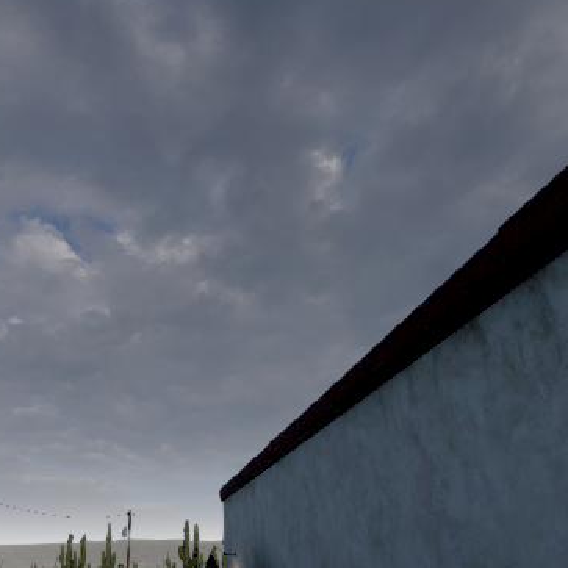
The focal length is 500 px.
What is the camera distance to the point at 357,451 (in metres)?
4.31

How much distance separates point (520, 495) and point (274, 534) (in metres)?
5.04

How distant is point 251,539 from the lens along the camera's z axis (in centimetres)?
811

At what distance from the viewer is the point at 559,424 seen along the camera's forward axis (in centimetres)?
235

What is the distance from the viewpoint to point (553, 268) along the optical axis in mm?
2508

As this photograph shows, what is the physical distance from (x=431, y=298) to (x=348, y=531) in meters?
2.39

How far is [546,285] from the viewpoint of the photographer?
2528 mm

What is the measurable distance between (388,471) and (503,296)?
1.67 metres

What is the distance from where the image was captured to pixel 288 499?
6.15m

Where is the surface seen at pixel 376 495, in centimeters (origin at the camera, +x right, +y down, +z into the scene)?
(71, 169, 391)

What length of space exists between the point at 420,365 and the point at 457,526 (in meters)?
1.03

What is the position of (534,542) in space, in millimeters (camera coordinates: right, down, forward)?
(1144, 1219, 2387)

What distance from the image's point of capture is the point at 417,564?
10.7ft

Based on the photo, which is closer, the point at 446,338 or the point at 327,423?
the point at 446,338

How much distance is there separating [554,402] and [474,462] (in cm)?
66

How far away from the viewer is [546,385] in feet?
8.03

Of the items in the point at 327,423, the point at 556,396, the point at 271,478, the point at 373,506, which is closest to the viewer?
the point at 556,396

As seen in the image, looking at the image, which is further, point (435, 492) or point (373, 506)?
point (373, 506)

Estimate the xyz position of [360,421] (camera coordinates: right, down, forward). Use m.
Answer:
(0.63, 1.21, 4.30)

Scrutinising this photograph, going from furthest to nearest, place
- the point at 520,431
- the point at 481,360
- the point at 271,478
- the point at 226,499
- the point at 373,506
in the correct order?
the point at 226,499 → the point at 271,478 → the point at 373,506 → the point at 481,360 → the point at 520,431

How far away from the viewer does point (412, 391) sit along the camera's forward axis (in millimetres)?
3549

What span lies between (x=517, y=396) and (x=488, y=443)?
1.08ft

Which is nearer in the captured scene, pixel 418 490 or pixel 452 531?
pixel 452 531
